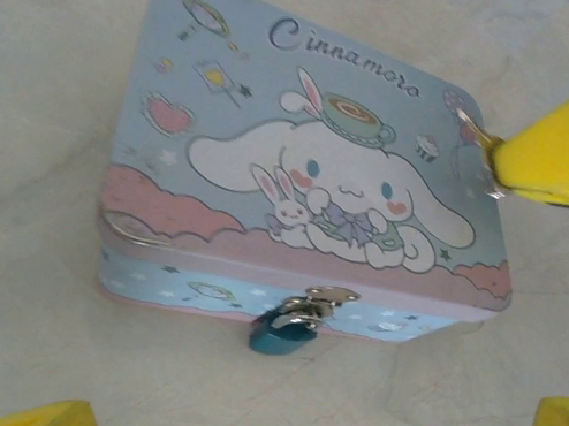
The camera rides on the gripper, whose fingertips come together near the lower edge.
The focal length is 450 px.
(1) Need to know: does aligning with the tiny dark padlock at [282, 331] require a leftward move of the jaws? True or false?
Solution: true
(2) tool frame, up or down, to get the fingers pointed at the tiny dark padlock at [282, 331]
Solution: Go down.
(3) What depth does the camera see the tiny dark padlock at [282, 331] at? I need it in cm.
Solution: That's 19.9 cm.
